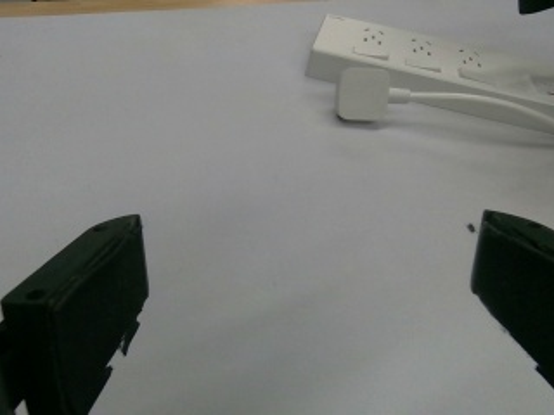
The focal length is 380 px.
Seen from the camera, of the spot at (63, 358) and the spot at (194, 59) the further one is the spot at (194, 59).
The image puts the spot at (411, 346) at a depth of 16.9 cm.
A string stretched from the spot at (466, 248) to the spot at (194, 59) would measure 25.9 cm.
Of the spot at (28, 147) and the spot at (251, 319), nearest the camera position is the spot at (251, 319).
Measured point to point, the spot at (63, 358) and the spot at (28, 147) are 21.0 cm apart.
